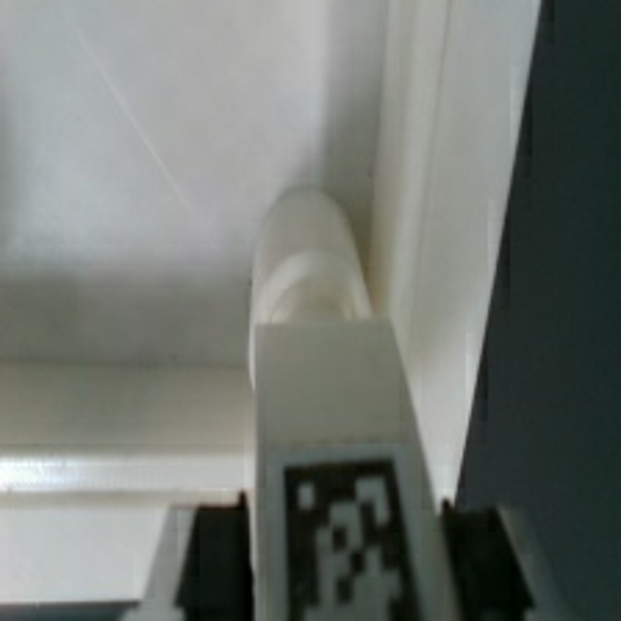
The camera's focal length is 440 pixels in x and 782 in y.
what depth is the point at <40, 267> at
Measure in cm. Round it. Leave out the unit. 13
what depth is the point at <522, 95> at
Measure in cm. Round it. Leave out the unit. 10
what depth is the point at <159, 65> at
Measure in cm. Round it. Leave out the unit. 12
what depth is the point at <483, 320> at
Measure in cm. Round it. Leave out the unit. 12
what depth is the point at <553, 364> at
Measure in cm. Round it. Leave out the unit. 16
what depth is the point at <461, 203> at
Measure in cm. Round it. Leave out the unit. 11
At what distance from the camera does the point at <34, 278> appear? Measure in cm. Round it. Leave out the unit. 13
